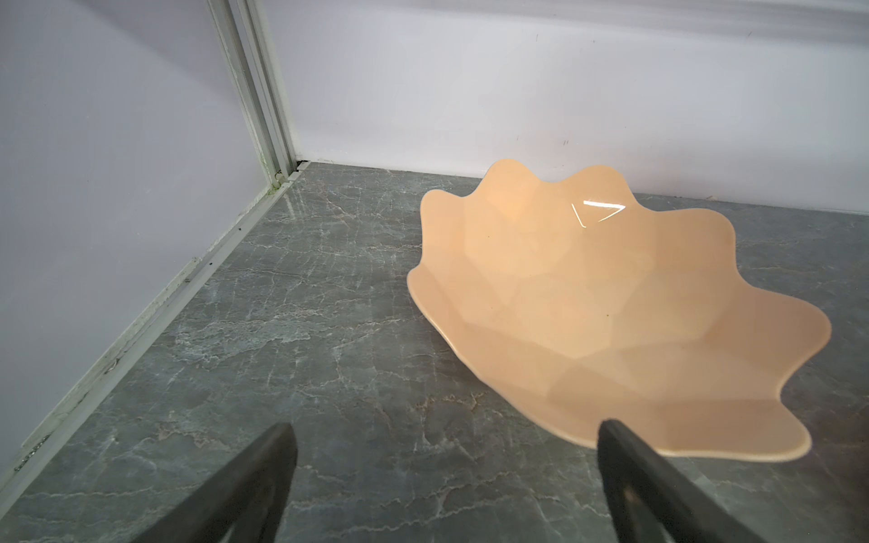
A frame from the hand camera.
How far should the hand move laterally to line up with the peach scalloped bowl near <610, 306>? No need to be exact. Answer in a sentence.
For the fingers to line up with the peach scalloped bowl near <610, 306>, the hand should shift 0.15 metres right.

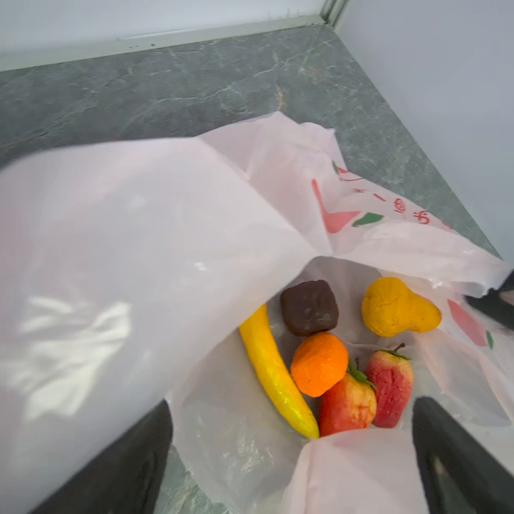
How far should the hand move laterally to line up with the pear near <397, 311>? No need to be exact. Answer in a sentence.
For the fingers to line up with the pear near <397, 311>, the hand should shift 0.13 metres right.

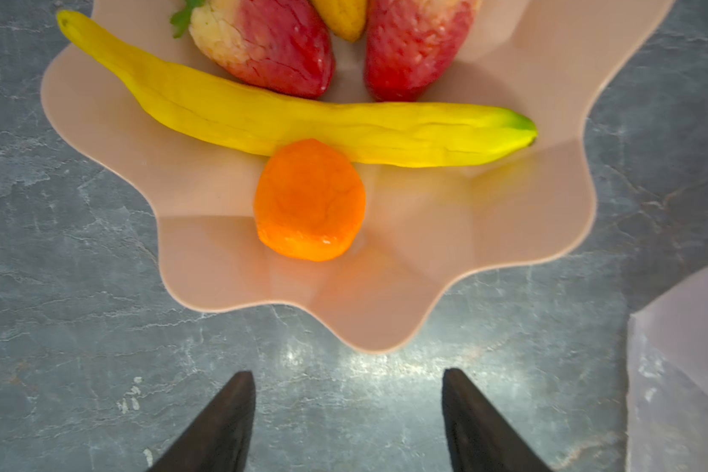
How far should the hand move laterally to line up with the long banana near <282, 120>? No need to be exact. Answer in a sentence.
For the fingers to line up with the long banana near <282, 120>, the hand should shift 0.03 metres left.

